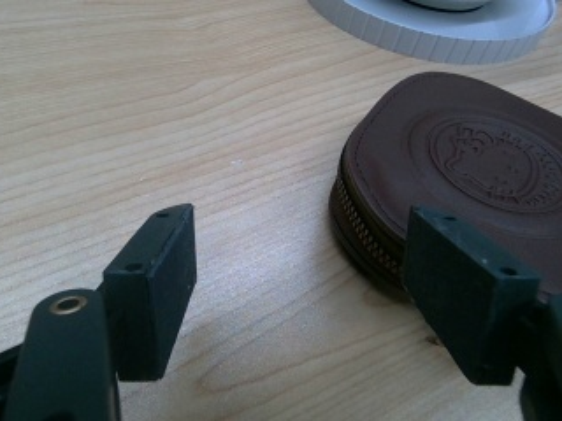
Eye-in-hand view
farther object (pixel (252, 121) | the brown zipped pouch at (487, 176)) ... Pixel (252, 121)
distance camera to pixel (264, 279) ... 13.1 centimeters
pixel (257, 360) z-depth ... 11.5 centimeters
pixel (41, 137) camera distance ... 15.4 centimeters
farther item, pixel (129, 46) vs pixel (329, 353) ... Pixel (129, 46)
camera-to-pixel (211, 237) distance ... 13.8 centimeters
